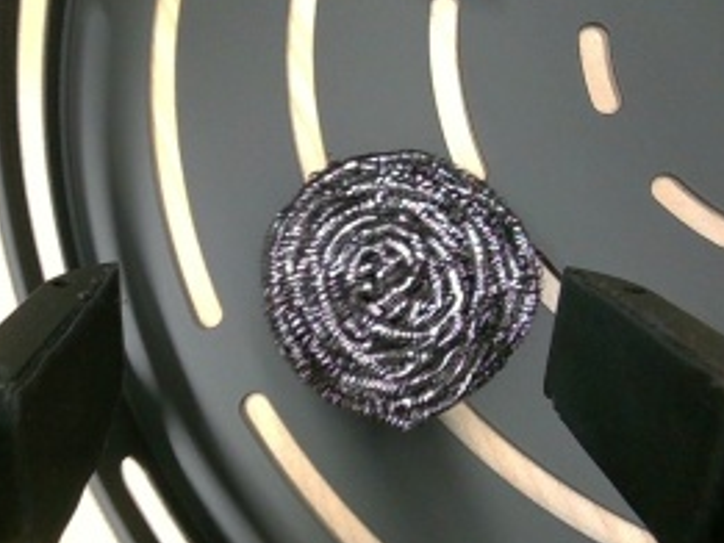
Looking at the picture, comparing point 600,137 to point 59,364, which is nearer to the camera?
point 59,364

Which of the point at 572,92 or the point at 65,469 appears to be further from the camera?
the point at 572,92

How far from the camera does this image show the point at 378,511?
0.517ft

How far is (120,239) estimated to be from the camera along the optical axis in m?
0.162

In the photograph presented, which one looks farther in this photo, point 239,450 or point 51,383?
point 239,450

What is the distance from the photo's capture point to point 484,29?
6.81 inches

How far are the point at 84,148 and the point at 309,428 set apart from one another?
10.1 centimetres

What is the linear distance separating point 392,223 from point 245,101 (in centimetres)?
6.9

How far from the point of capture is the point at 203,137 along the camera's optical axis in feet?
0.547

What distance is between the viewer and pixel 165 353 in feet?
0.524

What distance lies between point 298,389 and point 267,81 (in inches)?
3.41

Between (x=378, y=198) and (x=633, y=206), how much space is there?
0.079m

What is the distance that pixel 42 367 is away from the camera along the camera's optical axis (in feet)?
0.213

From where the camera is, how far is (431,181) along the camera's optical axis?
0.426ft

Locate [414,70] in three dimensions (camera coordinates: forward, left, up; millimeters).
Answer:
(171, -14, 56)

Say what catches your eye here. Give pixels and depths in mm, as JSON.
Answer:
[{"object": "steel-wool scourer", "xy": [403, 286], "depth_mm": 124}, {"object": "tray floor", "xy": [553, 103], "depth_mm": 171}]

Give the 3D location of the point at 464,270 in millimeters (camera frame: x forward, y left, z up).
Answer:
(126, -20, 0)

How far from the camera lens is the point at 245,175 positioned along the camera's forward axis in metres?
0.166
